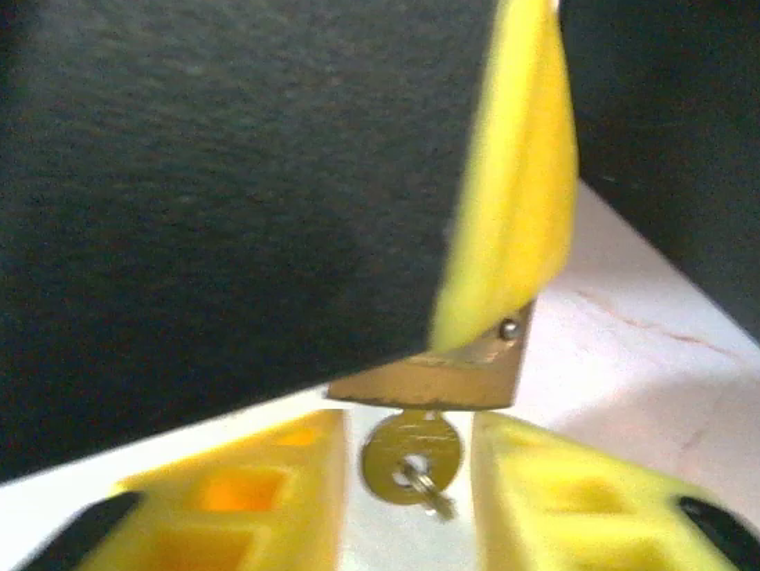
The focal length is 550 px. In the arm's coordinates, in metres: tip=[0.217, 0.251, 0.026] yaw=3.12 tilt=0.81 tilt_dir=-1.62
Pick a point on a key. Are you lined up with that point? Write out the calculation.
Key: at (407, 452)
Spot straight below the gripper: (409, 437)
Gap right in the image ≈ 0.000 m
Gap up in the image ≈ -0.002 m
Image right, in the arm's axes = (cos(yaw), sin(yaw)) = (cos(3.12), sin(3.12)) = (-1.000, 0.022)
Image up, in the arm's axes = (-sin(yaw), cos(yaw)) = (-0.022, -1.000)
Move = gap right · image right + gap up · image up = 0.000 · (-1.000, 0.022) + (-0.002) · (-0.022, -1.000) = (0.000, 0.002) m
New position = tip + move = (0.217, 0.251) + (0.000, 0.002) = (0.217, 0.253) m
Length of the move = √(0.000² + 0.002²) = 0.002 m
Lined up (within 0.02 m)? 0.002 < 0.02, so yes
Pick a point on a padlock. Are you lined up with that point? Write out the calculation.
Padlock: at (439, 380)
Spot straight below the gripper: (409, 437)
Gap right in the image ≈ 0.004 m
Gap up in the image ≈ 0.007 m
Image right, in the arm's axes = (cos(yaw), sin(yaw)) = (cos(3.12), sin(3.12)) = (-1.000, 0.022)
Image up, in the arm's axes = (-sin(yaw), cos(yaw)) = (-0.022, -1.000)
Move = gap right · image right + gap up · image up = 0.004 · (-1.000, 0.022) + 0.007 · (-0.022, -1.000) = (-0.004, -0.007) m
New position = tip + move = (0.217, 0.251) + (-0.004, -0.007) = (0.213, 0.244) m
Length of the move = √((-0.004)² + (-0.007)²) = 0.008 m
Lined up (within 0.02 m)? 0.008 < 0.02, so yes
